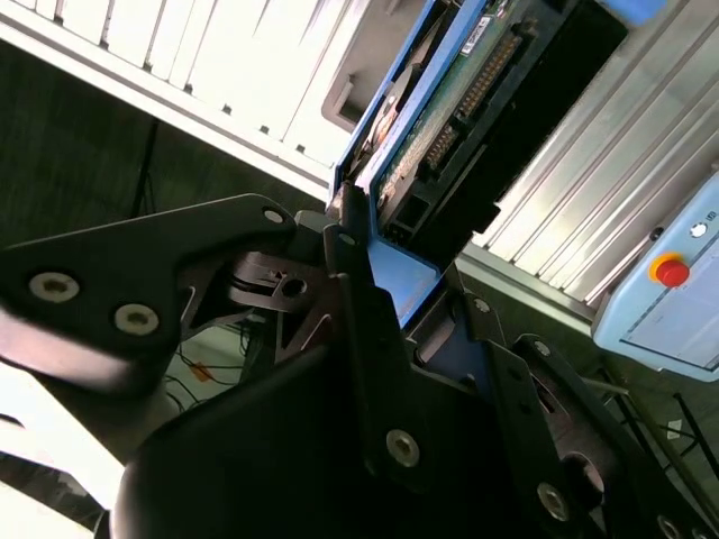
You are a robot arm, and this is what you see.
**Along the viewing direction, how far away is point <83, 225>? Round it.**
approx. 137 cm

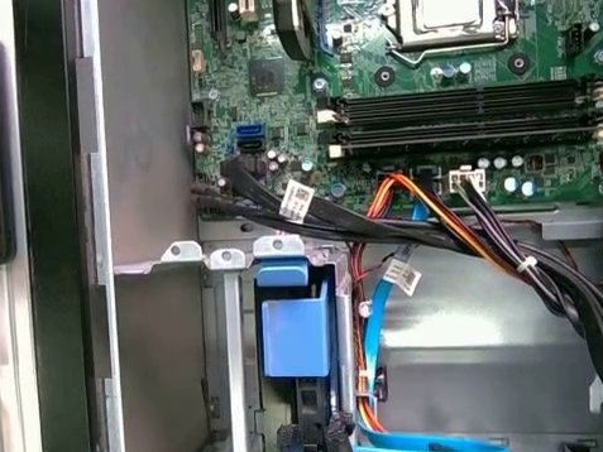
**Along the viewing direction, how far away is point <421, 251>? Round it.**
approx. 31 cm

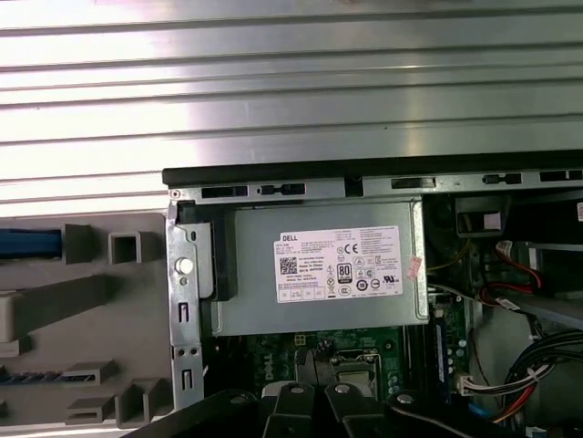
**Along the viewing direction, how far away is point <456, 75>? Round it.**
approx. 39 cm

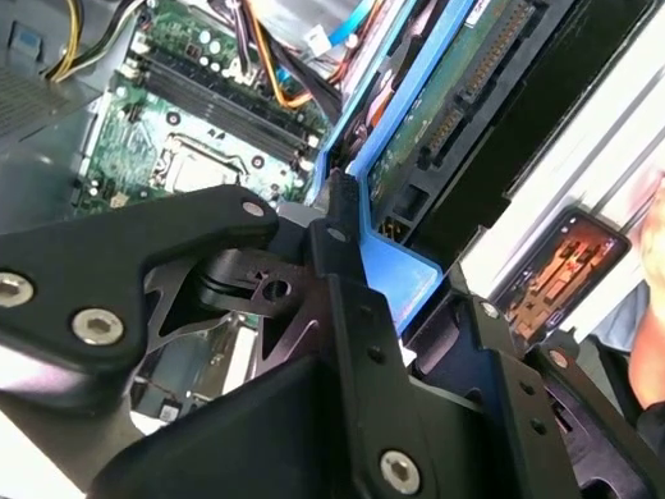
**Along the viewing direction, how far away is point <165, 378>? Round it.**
approx. 41 cm

